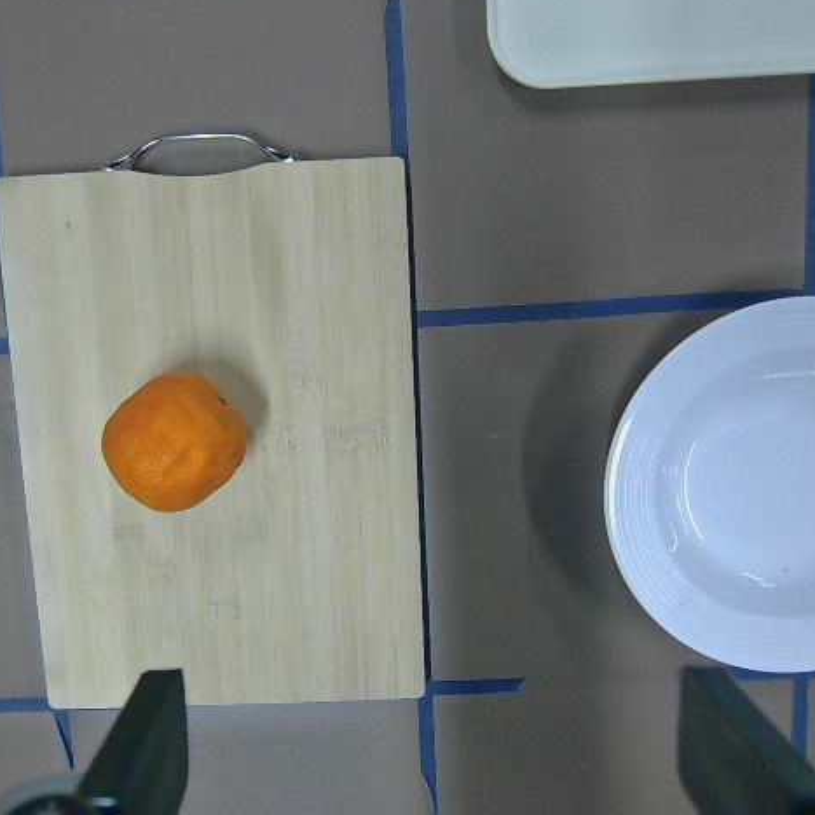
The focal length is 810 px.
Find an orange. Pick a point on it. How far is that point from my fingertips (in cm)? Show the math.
Where the fingertips would meet: at (425, 689), depth ≈ 16.0 cm
Orange: at (177, 442), depth ≈ 41.7 cm
Forward = object depth − fingertip depth = 41.7 − 16.0 = 25.7 cm
Right of the fingertips ≈ -10.8 cm
Down from the fingertips ≈ -3.5 cm
Distance = √(forward² + right² + down²) = √(25.7² + (-10.8)² + (-3.5)²) = 28.1 cm
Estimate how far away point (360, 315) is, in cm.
47.3
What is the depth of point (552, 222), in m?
0.48
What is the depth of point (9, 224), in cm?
46.7
